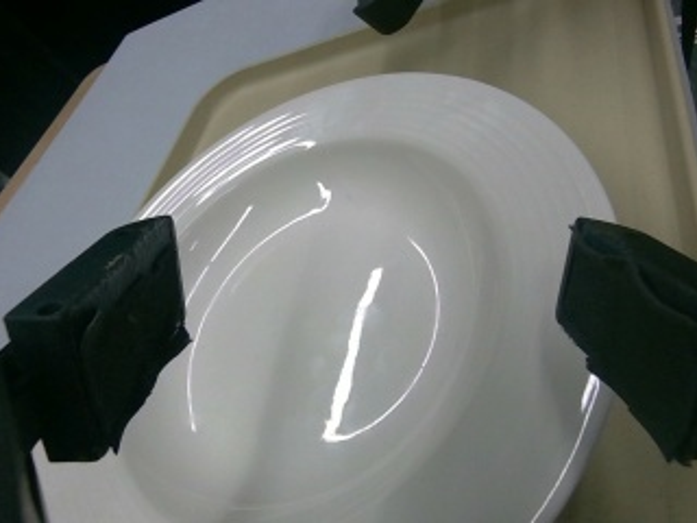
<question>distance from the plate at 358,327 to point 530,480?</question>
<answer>Roughly 8.9 centimeters.</answer>
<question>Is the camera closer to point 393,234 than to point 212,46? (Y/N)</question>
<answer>Y</answer>
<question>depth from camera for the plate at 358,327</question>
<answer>I'd estimate 18.2 centimeters.</answer>
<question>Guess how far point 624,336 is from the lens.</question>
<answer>It's about 8.0 centimeters away.</answer>
